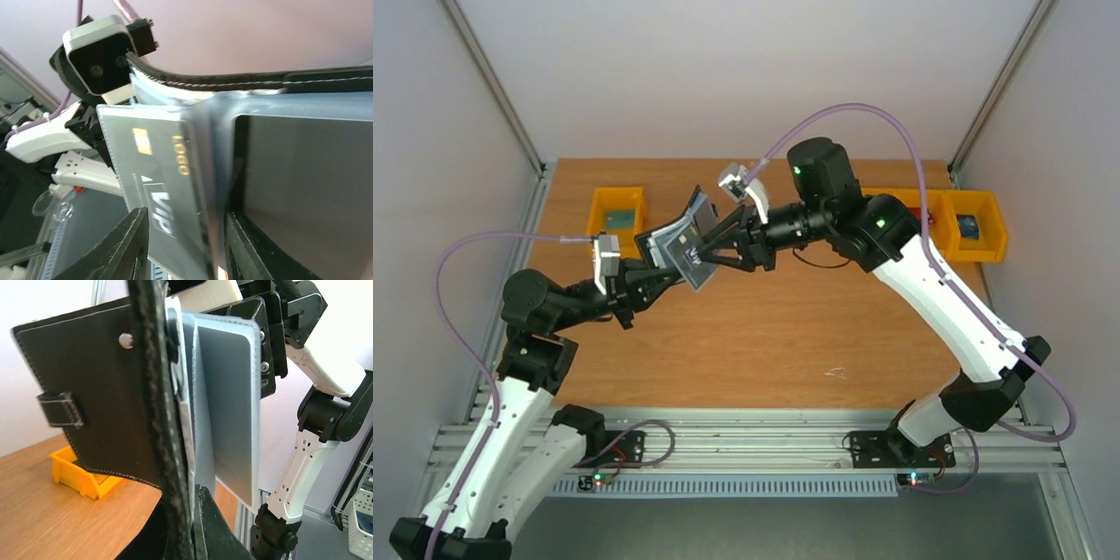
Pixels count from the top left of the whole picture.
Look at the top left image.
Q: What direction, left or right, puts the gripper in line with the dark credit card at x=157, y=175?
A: left
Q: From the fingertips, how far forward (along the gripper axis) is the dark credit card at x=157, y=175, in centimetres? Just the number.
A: 0.6
